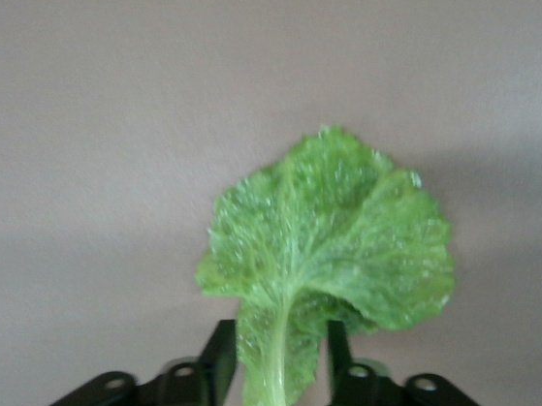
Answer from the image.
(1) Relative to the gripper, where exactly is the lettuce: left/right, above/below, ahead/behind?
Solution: right: 2.2 centimeters; up: 3.8 centimeters; forward: 2.8 centimeters
